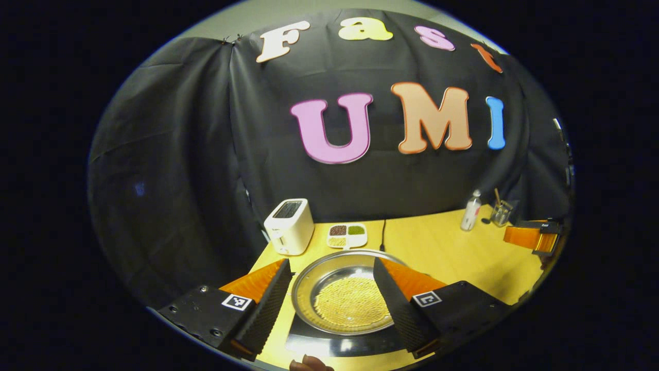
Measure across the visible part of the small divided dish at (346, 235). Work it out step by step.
Actual size ≈ 15.4 cm
Opposite edges: (327, 236), (366, 236)
Apparent size = 366 − 327 = 39 px
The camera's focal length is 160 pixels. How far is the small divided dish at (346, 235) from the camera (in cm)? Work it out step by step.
Depth = focal length × actual size / apparent size = 160 × 15.4 / 39 = 63.2 cm
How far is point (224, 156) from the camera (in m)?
0.60
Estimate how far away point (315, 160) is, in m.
0.61
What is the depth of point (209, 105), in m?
0.47
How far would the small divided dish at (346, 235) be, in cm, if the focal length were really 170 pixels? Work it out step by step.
Depth = focal length × actual size / apparent size = 170 × 15.4 / 39 = 67.1 cm
